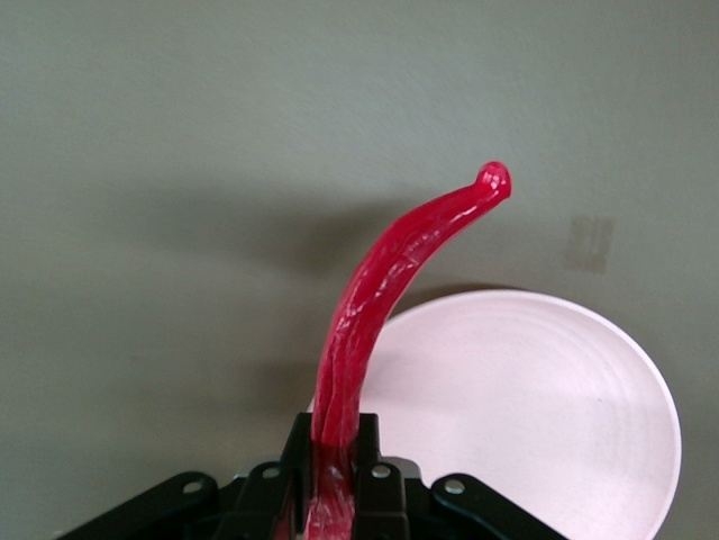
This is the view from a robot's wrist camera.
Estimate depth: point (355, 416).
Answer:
14.1 cm
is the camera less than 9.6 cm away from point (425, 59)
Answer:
no
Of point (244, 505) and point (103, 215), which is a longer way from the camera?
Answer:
point (103, 215)
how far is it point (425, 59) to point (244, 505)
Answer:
19.7 cm
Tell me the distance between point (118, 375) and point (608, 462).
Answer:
27.9 cm
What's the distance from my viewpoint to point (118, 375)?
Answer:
24.1 cm
